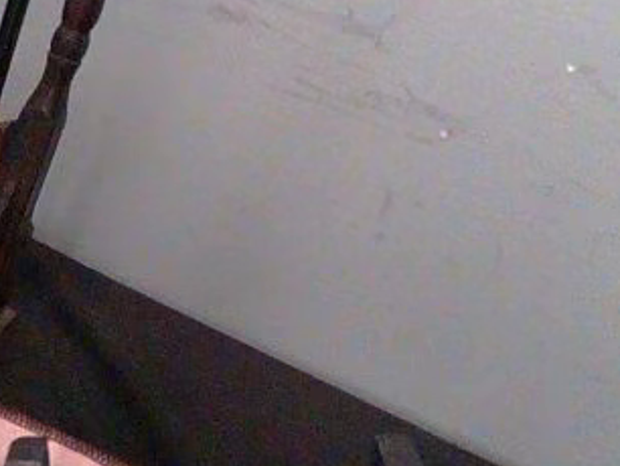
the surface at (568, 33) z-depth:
0.39 metres
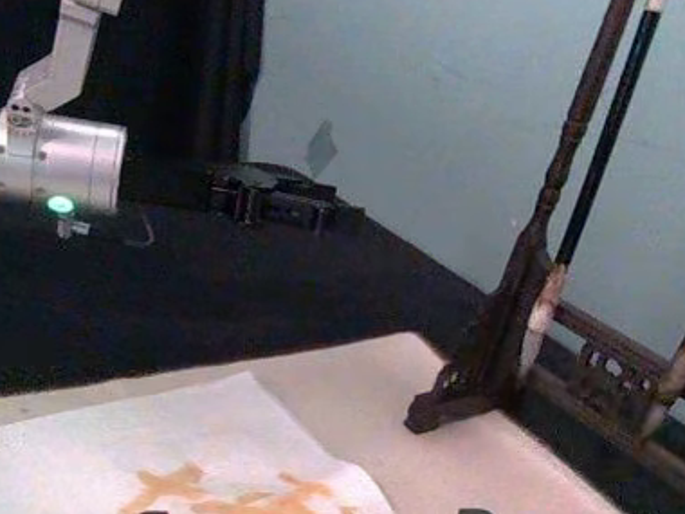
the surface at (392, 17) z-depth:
0.80 metres
